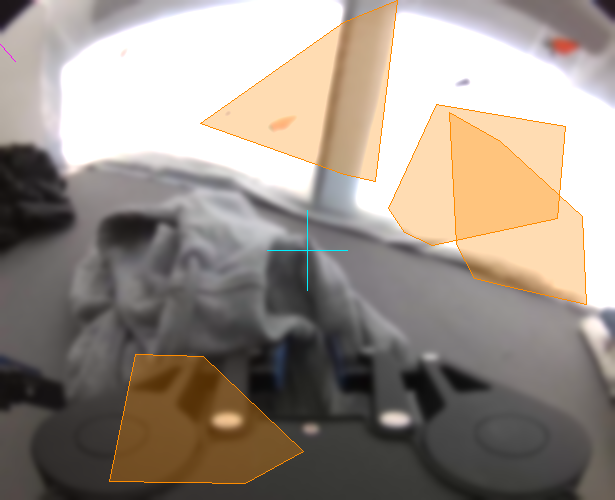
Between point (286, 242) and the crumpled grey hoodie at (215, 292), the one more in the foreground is the crumpled grey hoodie at (215, 292).
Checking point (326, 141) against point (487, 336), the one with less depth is point (487, 336).
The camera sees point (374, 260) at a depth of 40.2cm.
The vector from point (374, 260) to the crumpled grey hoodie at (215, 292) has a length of 31.4cm.
